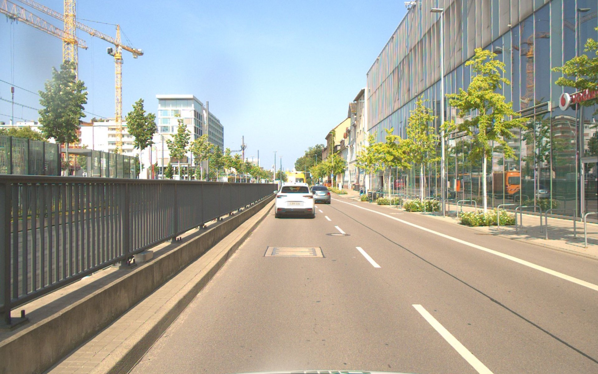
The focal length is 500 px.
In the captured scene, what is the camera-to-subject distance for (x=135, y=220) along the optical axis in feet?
20.5

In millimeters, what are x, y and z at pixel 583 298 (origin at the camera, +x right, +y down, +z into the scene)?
(3888, 1513, 6995)

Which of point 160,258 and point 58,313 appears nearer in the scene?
point 58,313

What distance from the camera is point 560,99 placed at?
20871 millimetres

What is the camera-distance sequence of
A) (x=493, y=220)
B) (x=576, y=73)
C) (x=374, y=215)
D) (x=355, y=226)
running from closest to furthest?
(x=576, y=73) < (x=355, y=226) < (x=493, y=220) < (x=374, y=215)

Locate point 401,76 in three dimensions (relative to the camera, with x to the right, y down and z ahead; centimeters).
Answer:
(1020, -1068, 5243)

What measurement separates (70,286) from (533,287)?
6.56m

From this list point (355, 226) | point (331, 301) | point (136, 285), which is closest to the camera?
point (136, 285)

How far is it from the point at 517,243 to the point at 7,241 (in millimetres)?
12987

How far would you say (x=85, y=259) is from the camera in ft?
15.4

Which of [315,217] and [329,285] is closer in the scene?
[329,285]

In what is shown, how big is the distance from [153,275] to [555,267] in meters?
7.56

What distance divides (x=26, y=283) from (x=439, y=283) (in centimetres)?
598

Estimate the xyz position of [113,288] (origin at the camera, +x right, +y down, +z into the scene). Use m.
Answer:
(-1.86, 0.98, 4.93)

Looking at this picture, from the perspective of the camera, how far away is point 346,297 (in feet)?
22.4

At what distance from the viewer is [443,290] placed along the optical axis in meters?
7.36

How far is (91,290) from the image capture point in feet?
15.1

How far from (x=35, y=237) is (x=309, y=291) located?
4.14 m

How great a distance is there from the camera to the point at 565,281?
8.28 m

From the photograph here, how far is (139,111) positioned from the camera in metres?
29.4

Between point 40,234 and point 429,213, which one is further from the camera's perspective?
point 429,213

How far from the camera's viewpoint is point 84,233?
15.6 ft

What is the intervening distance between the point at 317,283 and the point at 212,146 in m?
43.5
